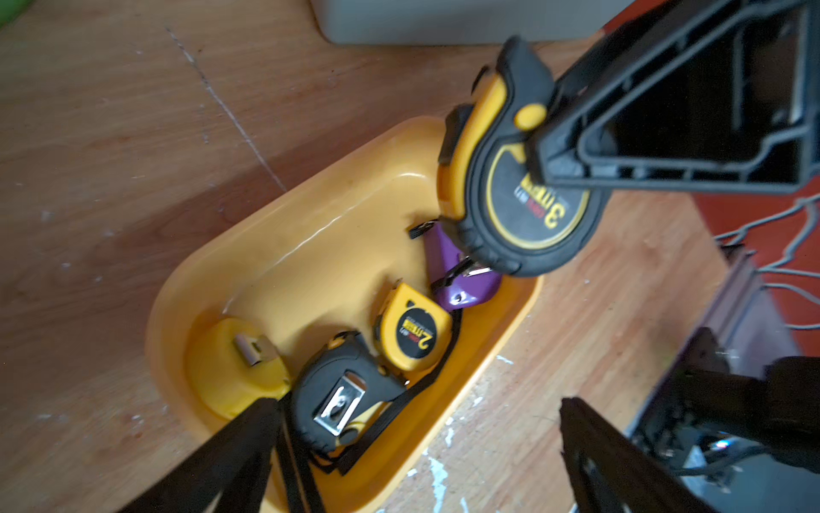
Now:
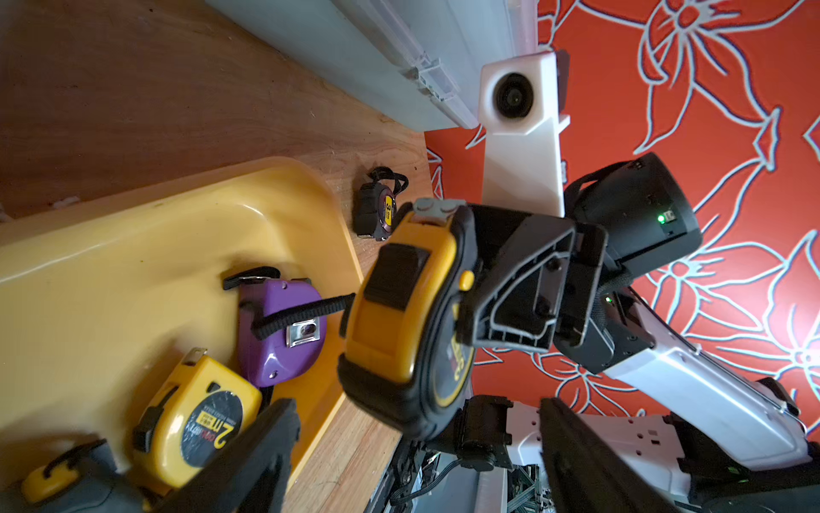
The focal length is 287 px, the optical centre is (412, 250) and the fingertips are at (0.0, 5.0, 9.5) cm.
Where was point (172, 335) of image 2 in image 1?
[385, 272]
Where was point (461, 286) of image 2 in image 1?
[518, 124]
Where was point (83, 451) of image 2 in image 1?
[349, 333]
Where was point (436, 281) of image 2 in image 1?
[481, 126]
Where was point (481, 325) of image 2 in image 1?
[565, 159]
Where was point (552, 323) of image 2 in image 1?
[791, 138]
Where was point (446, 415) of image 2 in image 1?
[536, 258]
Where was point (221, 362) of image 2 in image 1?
[415, 288]
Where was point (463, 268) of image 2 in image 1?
[518, 104]
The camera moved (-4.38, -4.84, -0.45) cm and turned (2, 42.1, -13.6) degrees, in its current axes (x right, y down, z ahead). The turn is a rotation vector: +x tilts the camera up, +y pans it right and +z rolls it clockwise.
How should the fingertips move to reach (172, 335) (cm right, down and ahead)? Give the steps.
In image 1: (385, 272)
Lens distortion: small
Without the rotation = (385, 272) rotated by (-2, -42.1, 13.6) degrees = (91, 251)
Disparity in y = 251 - 335 = -84 px
Pixels from centre = 251 - 250 = 1 px
Depth = (focal length · move down - pixels from centre · move ahead) / disparity = (287 · (-4.84) - 1 · (-0.45)) / (-84) = (-1389.08 - (-0.45)) / (-84) = -1388.63 / (-84) = 16.5 cm
Right of the camera ≈ -13.8 cm
Down from the camera ≈ 4.6 cm
From the fingertips = (right, down, depth) - fingertips = (-13.8, 4.6, 16.5) - (0.0, 5.0, 9.5) = (-13.8, -0.4, 7.0) cm
Between the fingers? no
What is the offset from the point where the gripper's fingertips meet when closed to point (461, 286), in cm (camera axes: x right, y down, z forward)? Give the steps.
In image 1: (518, 124)
Lens distortion: small
Without the rotation = (518, 124) rotated by (-2, -42.1, 13.6) degrees = (325, 141)
Disparity in y = 141 - 286 = -145 px
Pixels from centre = 141 - 250 = -109 px
Depth = (focal length · move down - pixels from centre · move ahead) / disparity = (287 · (-4.84) - (-109) · (-0.45)) / (-145) = (-1389.08 - 49.05) / (-145) = -1438.13 / (-145) = 9.9 cm
Right of the camera = (x - centre x) · depth / focal length = (461 - 412) · 9.9 / 287 = 1.7 cm
Down from the camera = (y - centre y) · depth / focal length = (286 - 250) · 9.9 / 287 = 1.2 cm
From the fingertips = (right, down, depth) - fingertips = (1.7, 1.2, 9.9) - (0.0, 5.0, 9.5) = (1.7, -3.8, 0.4) cm
Between the fingers? no
